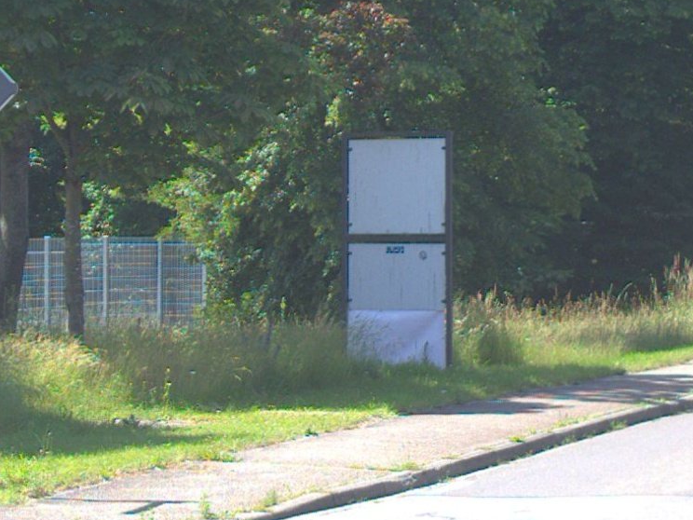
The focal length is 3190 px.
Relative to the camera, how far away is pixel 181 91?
28934 millimetres

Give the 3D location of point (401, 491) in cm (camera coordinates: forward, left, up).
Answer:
(2060, -36, -148)

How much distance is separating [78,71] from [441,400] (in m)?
4.78

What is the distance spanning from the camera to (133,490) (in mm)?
19931

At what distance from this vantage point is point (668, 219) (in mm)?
73973

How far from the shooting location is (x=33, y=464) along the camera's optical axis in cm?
2102

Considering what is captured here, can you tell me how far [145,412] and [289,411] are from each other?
51.0 inches

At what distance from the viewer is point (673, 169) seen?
73795 millimetres

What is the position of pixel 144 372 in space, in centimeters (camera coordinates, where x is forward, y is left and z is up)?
(2776, 176, -97)

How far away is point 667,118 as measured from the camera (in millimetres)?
74036

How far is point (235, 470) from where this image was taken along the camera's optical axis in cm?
2119

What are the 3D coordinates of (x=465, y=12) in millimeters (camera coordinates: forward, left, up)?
(48533, -1797, 3730)

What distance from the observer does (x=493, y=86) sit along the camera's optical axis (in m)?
52.5

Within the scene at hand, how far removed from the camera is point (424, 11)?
1899 inches
